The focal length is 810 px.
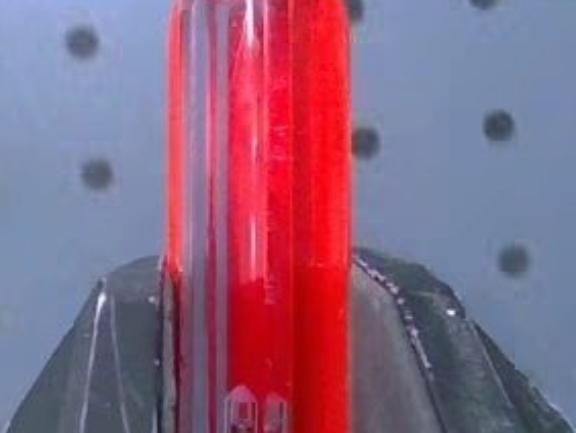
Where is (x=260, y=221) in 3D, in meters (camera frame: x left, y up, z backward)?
(0.003, -0.001, -0.094)

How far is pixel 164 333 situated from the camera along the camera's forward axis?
82mm

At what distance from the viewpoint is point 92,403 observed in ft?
0.224

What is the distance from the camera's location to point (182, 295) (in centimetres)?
9.7

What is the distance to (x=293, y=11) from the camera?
0.322 ft

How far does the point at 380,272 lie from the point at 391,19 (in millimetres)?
89

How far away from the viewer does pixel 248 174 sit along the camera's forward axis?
0.311 feet

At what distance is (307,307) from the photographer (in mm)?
95

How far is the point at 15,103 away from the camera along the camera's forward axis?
0.531 ft

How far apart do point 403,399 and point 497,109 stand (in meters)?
0.113

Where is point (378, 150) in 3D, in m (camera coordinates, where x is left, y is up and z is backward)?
(-0.019, 0.014, -0.175)

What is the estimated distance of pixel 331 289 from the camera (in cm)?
9.6

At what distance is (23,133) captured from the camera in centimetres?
16.3

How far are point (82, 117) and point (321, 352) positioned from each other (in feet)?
0.299

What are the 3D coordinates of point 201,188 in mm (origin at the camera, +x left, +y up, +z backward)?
(11, 3, -97)

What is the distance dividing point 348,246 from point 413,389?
0.092 ft

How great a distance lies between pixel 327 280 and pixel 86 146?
8.7cm
